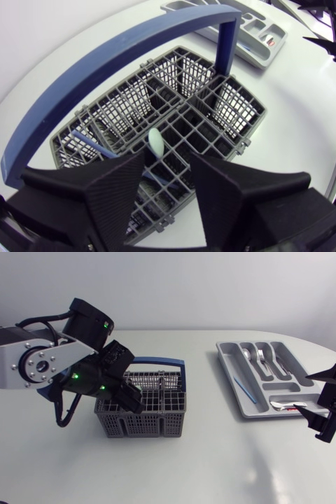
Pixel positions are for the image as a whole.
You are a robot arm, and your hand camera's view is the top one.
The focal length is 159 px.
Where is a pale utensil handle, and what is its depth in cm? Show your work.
Position in the image: (154, 143)
Opposite edges: (154, 128), (158, 158)
Apparent size = √((158 − 154)² + (158 − 128)²) = 30 px
Actual size ≈ 2.7 cm
Distance = focal length × actual size ÷ apparent size = 159 × 2.7 ÷ 30 = 14.3 cm
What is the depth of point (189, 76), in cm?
18.1
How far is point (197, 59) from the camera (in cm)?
19.7
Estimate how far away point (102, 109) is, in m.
0.164
